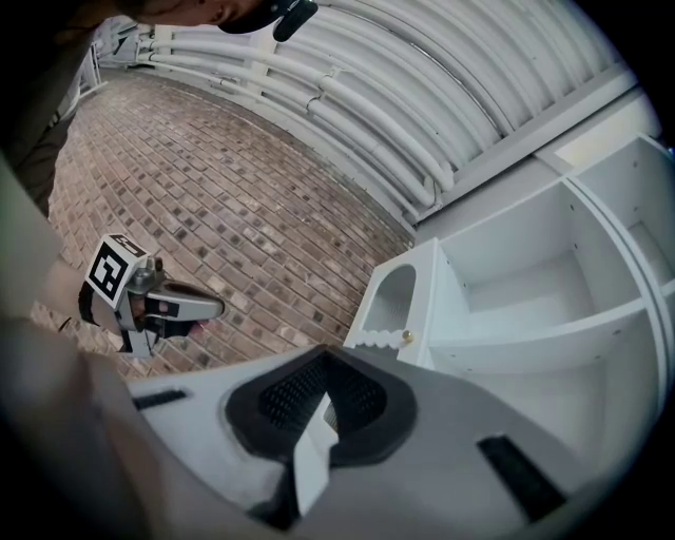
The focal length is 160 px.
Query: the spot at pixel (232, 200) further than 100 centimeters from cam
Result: No.
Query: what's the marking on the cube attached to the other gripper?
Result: black and white square marker pattern
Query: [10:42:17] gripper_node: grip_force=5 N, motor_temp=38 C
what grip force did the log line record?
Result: 5 N
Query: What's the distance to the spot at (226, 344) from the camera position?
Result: Roughly 44.7 centimeters from the viewpoint.
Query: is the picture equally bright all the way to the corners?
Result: no, the corners go dark around the round fisheye view.
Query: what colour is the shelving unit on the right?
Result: white
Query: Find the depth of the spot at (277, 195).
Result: Somewhere near 71.2 centimeters.
